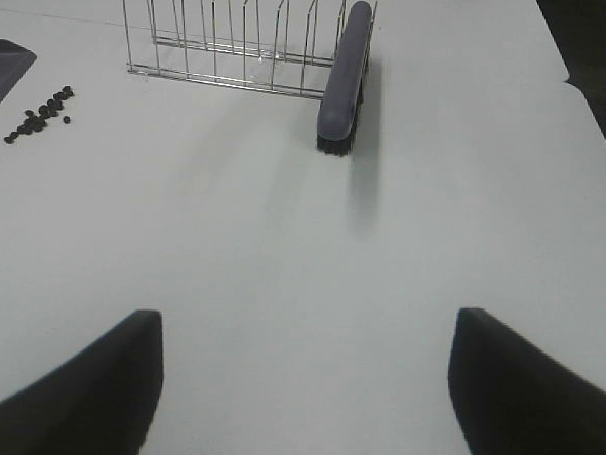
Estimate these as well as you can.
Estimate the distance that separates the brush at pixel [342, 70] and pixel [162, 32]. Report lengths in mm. 330 millimetres
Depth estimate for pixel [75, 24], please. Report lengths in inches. 29 inches
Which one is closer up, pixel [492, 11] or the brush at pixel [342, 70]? The brush at pixel [342, 70]
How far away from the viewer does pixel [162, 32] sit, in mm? 732 millimetres
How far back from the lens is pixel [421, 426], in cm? 36 centimetres
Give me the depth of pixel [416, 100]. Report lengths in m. 0.66 metres
